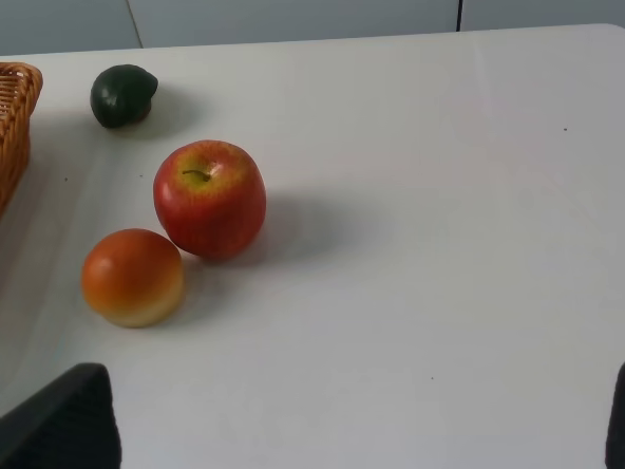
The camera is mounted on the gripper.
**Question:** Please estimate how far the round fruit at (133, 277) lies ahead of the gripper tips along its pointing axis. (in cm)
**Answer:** Along where the gripper points, the separation between its tips and the round fruit at (133, 277) is 27.4 cm.

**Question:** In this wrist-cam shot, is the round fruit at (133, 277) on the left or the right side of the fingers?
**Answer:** To reach the round fruit at (133, 277), the hand has to go left.

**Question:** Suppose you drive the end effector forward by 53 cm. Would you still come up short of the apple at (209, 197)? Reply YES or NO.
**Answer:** NO.

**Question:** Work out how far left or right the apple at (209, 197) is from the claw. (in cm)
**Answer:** The lateral offset of the apple at (209, 197) from the gripper fingertips is 8.2 cm to the left.

